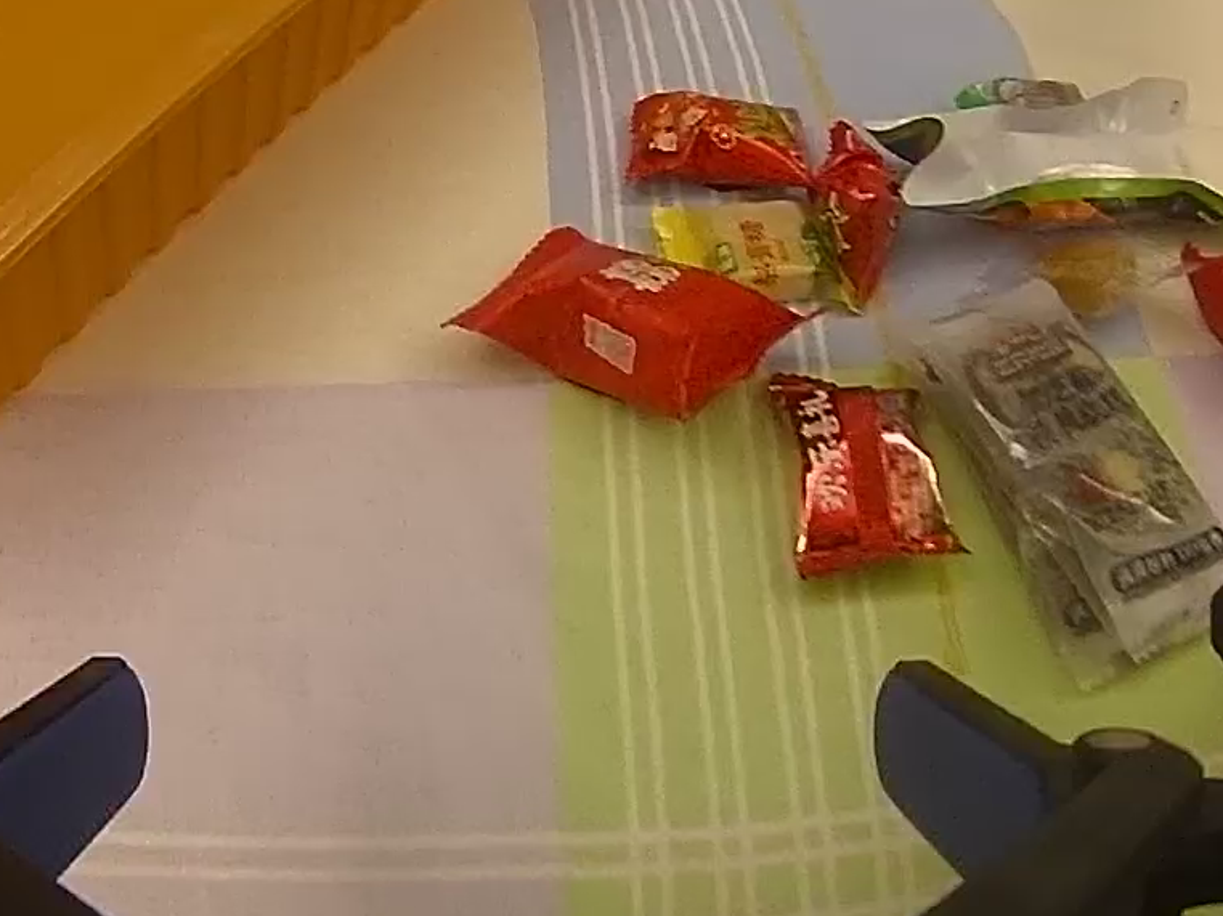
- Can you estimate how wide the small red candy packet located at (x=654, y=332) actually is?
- 2.9 cm
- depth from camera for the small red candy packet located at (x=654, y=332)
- 23.0 cm
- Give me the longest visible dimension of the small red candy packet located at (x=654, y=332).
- 5.4 cm
